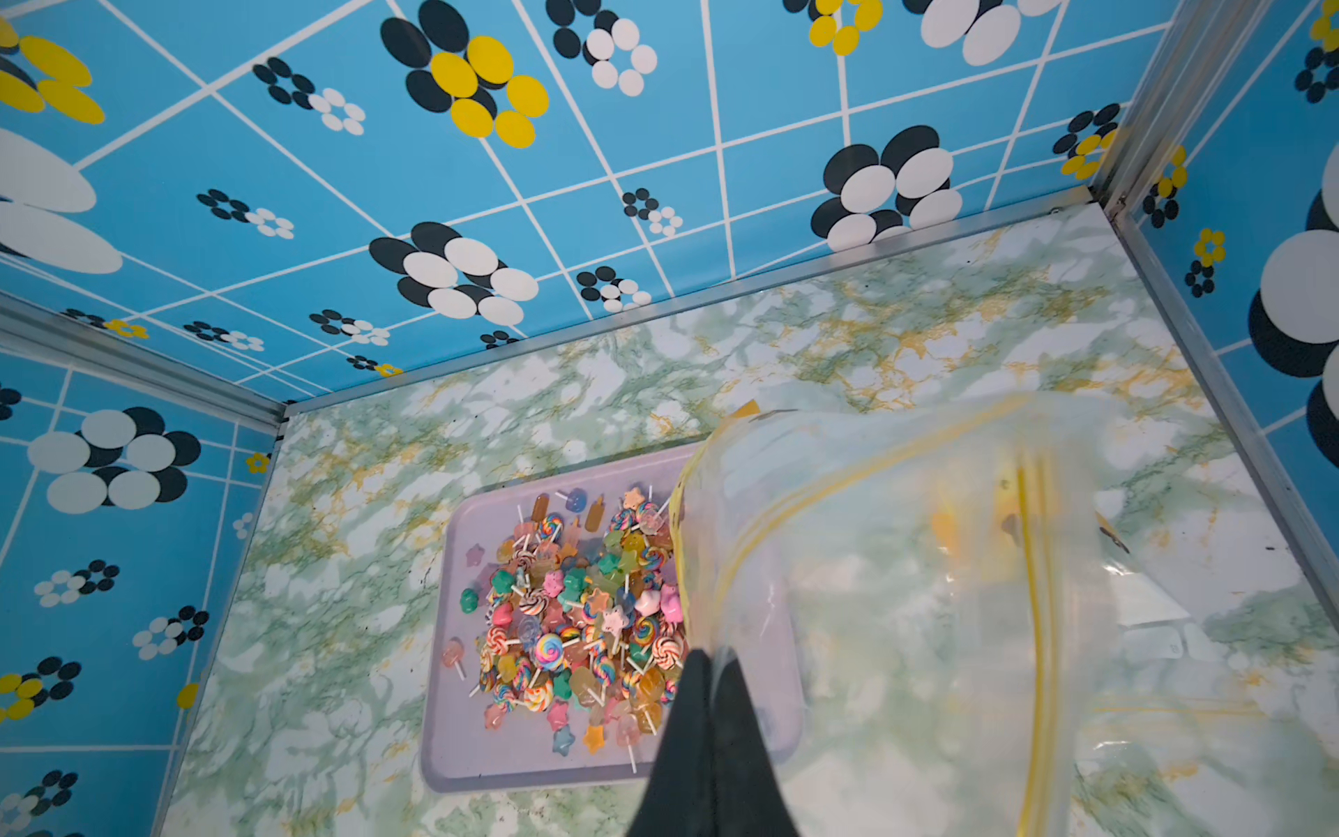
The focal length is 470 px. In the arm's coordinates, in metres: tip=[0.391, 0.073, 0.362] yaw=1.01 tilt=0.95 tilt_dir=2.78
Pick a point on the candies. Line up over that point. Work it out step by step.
Candies: at (580, 616)
Going straight down, the gripper lands at: (806, 664)
Offset right in the image ≈ -0.194 m
Offset up in the image ≈ 0.035 m
Image right, in the arm's axes = (cos(yaw), sin(yaw)) = (cos(1.01), sin(1.01)) = (0.532, 0.847)
Image up, in the arm's axes = (-sin(yaw), cos(yaw)) = (-0.847, 0.532)
Move = offset right × image right + offset up × image up = -0.194 × (0.532, 0.847) + 0.035 × (-0.847, 0.532) = (-0.133, -0.146) m
Goal = tip + move = (0.391, 0.073) + (-0.133, -0.146) = (0.258, -0.073) m
Distance to move = √((-0.133)² + (-0.146)²) = 0.197 m
Lined up before moving (within 0.02 m)? 0.197 ≥ 0.02, so no
